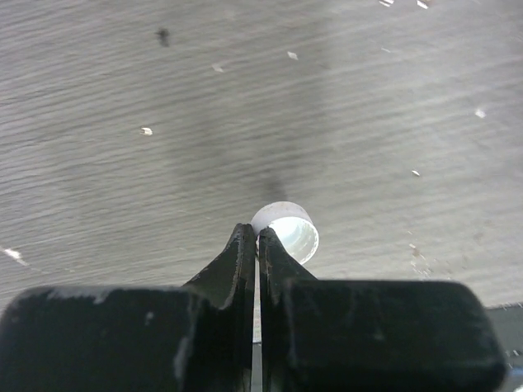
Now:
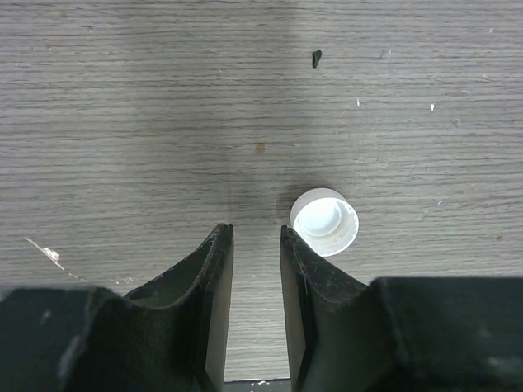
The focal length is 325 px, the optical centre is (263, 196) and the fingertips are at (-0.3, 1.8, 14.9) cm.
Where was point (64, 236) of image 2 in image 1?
[17, 237]
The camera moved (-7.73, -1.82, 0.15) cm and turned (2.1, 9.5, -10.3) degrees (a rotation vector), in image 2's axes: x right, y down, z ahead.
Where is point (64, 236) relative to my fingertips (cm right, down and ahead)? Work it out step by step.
In image 1: (17, 237)
Lens distortion: small
Without the rotation = (17, 237) rotated by (-2.1, -9.5, 10.3) degrees = (-87, 199)
Parallax in x = -87 - 64 = -151 px
Pixels from centre = -87 - 263 = -350 px
Depth = (focal length · move right - pixels from centre · move ahead) / parallax = (325 · (-7.73) - (-350) · 0.15) / (-151) = (-2512.25 - (-52.5)) / (-151) = -2459.75 / (-151) = 16.3 cm
Right of the camera = (x - centre x) · depth / focal length = (64 - 263) · 16.3 / 325 = -10.0 cm
Down from the camera = (y - centre y) · depth / focal length = (236 - 196) · 16.3 / 325 = 2.0 cm
From the fingertips = (right, down, depth) - fingertips = (-10.0, 2.0, 16.3) - (-0.3, 1.8, 14.9) = (-9.7, 0.2, 1.4) cm
Between the fingers? no
